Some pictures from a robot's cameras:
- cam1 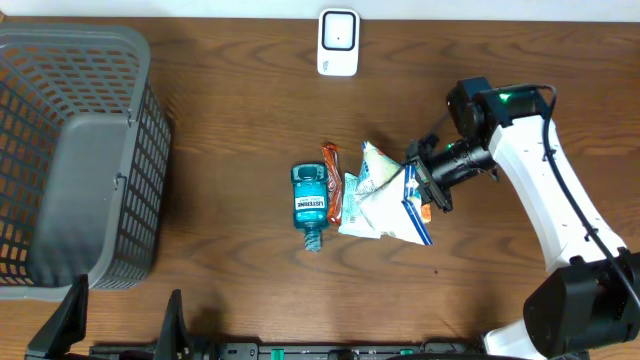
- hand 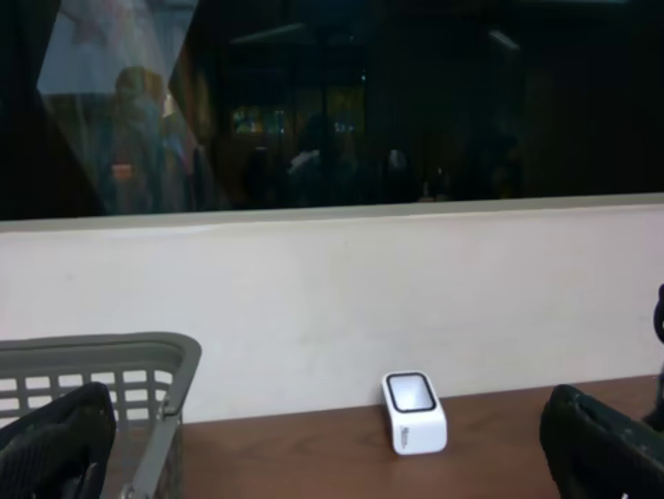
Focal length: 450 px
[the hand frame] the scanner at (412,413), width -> about 88 mm
